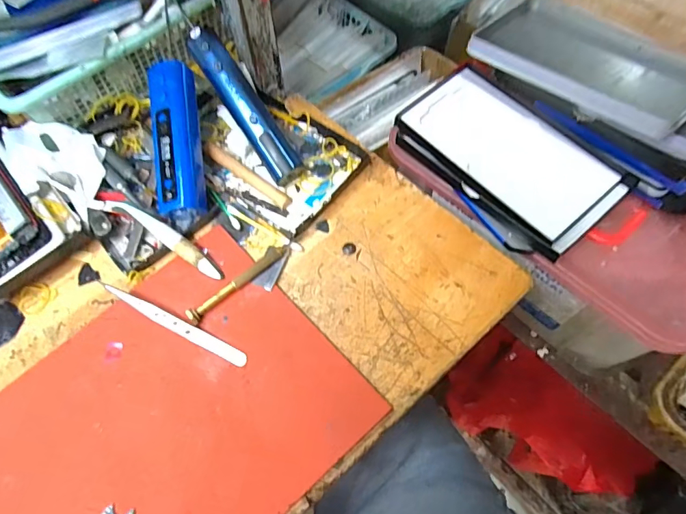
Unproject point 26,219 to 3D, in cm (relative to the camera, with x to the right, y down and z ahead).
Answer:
(-25.3, -3.0, 33.9)

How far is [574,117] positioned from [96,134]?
16.59 inches

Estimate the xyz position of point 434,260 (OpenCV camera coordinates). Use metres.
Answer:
(0.071, 0.002, 0.367)

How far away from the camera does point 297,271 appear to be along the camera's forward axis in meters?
0.364

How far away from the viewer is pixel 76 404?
1.017ft

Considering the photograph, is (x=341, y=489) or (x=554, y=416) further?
(x=554, y=416)

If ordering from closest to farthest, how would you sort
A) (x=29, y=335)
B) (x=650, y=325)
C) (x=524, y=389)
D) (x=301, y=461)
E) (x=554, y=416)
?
(x=301, y=461) → (x=29, y=335) → (x=650, y=325) → (x=554, y=416) → (x=524, y=389)

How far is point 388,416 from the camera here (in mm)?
315

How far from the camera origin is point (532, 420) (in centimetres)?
67.4

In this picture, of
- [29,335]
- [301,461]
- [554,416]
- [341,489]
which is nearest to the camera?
[301,461]

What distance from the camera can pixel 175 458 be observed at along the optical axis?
29.8cm

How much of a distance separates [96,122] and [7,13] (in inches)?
4.23

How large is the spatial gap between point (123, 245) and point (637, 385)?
1.717 ft

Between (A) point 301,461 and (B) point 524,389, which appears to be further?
(B) point 524,389

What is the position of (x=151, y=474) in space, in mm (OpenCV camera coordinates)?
(-129, 146, 294)

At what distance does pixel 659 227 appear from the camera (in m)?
0.414

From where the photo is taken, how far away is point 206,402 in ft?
1.033

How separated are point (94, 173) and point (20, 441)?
217mm

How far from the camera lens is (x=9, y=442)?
300 millimetres

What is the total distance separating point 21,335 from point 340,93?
0.420 metres

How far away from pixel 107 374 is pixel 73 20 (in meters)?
0.321

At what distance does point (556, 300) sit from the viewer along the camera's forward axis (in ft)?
1.445
